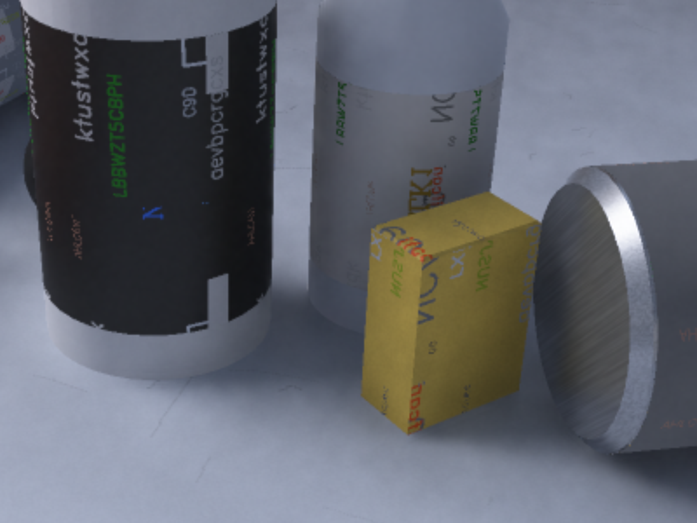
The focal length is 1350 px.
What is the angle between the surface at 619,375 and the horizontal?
89°
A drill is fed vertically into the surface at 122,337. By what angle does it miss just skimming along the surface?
1°
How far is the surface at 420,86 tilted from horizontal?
89°
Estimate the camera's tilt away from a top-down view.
61°
